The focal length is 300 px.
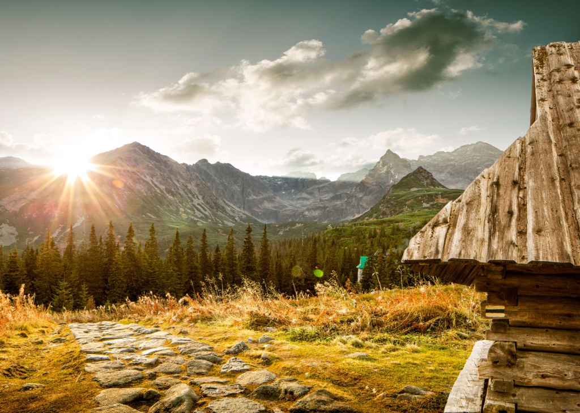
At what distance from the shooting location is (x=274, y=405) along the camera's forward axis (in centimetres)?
373

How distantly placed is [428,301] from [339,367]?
4.04 metres

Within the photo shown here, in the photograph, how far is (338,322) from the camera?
7.75 metres

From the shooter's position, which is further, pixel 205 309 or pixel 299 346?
pixel 205 309

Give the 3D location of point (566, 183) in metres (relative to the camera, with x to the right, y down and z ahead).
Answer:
(2.96, -0.25, 3.26)

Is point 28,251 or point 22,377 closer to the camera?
point 22,377

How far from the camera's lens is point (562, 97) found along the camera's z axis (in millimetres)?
4215

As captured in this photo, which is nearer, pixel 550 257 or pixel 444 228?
pixel 550 257

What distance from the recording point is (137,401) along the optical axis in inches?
147

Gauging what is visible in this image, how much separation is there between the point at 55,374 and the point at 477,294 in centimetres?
956

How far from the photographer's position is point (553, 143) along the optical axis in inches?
145

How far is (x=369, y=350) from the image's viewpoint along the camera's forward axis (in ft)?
19.6

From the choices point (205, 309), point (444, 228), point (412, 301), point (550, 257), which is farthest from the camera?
point (205, 309)

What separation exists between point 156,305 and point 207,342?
21.5ft

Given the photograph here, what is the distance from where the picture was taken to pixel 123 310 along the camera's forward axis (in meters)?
13.7

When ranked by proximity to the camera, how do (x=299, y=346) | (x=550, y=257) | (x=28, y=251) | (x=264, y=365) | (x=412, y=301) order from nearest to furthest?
1. (x=550, y=257)
2. (x=264, y=365)
3. (x=299, y=346)
4. (x=412, y=301)
5. (x=28, y=251)

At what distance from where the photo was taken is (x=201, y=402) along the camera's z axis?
148 inches

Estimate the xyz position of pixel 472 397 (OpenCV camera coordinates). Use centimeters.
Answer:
(209, 220, 350)

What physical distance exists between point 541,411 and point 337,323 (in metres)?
4.86

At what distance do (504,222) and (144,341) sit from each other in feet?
24.2

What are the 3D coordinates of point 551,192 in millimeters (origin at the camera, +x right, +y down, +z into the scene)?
(2781, -150, 3232)

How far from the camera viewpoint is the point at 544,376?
3.25m

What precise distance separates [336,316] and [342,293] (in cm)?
125
